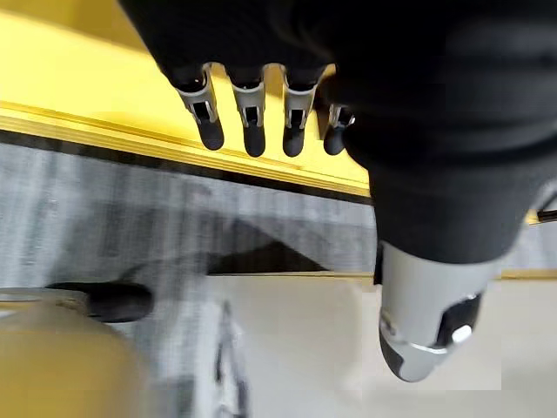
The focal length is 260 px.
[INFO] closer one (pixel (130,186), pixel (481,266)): pixel (481,266)
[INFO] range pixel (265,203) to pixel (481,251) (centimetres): 58
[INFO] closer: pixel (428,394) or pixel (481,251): pixel (481,251)
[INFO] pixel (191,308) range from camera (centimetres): 53
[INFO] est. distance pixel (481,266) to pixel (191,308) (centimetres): 55
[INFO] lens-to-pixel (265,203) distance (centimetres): 63
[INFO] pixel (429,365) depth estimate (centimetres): 9
